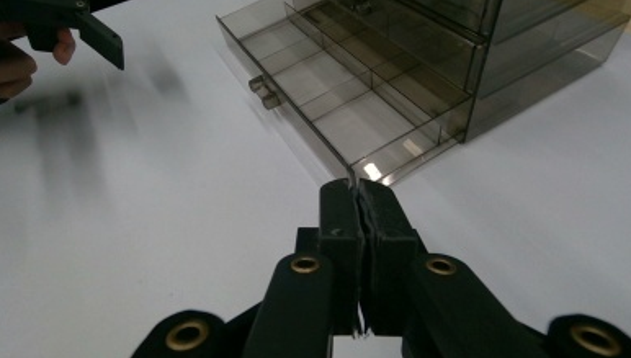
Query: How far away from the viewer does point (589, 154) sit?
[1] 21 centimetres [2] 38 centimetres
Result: 1
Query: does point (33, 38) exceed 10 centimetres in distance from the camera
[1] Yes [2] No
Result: 1
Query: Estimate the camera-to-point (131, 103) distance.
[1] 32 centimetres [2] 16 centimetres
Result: 1
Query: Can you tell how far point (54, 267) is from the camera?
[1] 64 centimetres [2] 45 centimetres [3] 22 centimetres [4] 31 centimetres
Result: 3
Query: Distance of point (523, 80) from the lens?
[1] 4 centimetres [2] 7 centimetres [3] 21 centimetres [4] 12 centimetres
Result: 3
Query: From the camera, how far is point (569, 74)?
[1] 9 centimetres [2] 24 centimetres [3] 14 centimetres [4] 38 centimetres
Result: 2
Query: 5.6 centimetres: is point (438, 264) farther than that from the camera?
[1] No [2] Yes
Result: 2
